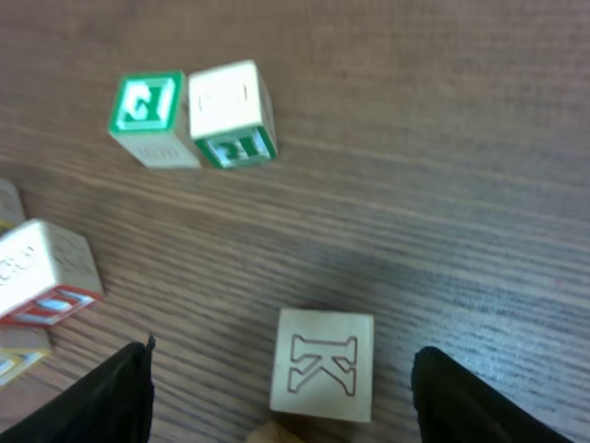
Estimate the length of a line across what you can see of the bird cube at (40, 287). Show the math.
True size ≈ 4.3 cm
Edges: (20, 226), (53, 324)
Size in pixels = √((53 − 20)² + (324 − 226)²) = 103 px
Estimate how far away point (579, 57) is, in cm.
17.2
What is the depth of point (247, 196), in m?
0.179
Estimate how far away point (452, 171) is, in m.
0.165
